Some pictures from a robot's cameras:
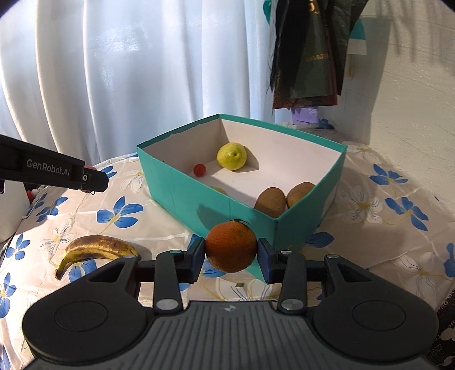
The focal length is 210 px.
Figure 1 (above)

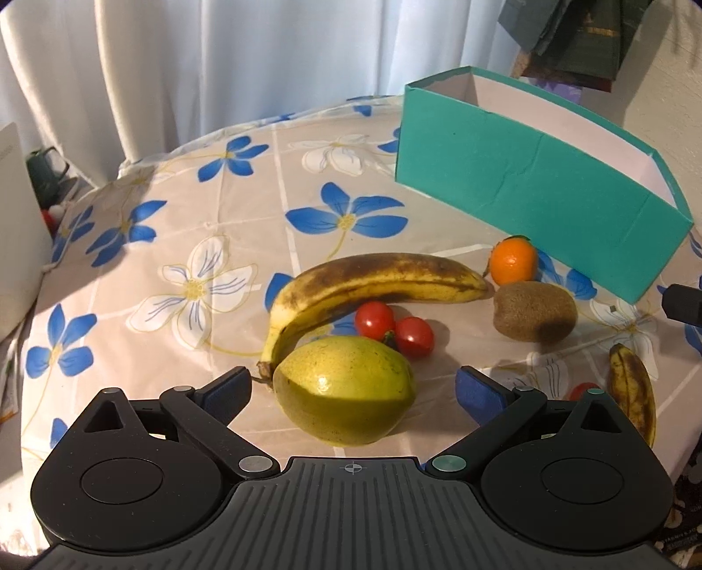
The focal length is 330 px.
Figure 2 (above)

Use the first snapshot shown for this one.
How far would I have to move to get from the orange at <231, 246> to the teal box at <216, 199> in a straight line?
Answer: 10.6 centimeters.
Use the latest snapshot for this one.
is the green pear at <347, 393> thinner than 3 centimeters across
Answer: No.
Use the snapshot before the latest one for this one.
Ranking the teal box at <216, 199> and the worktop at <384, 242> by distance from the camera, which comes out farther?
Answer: The worktop.
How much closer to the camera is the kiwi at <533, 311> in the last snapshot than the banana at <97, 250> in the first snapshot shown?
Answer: 7.0 centimeters.
